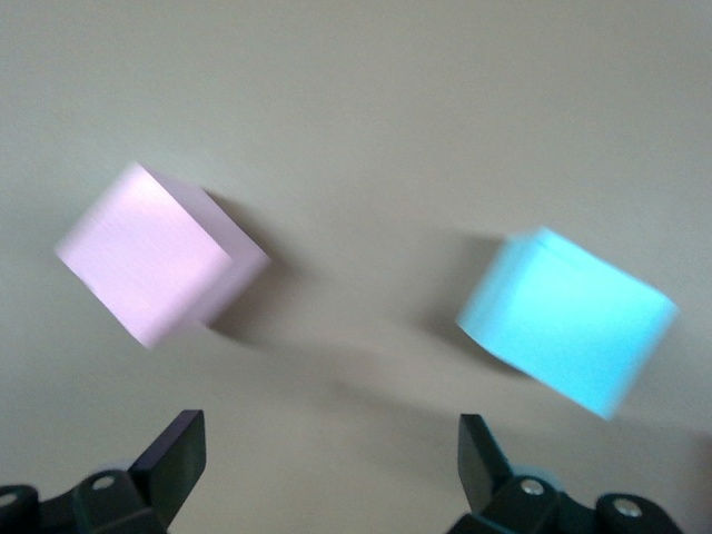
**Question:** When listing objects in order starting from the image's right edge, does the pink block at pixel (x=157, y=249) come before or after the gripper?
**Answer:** after

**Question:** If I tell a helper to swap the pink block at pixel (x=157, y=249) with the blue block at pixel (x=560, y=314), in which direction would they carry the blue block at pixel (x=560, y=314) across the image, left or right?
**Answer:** left

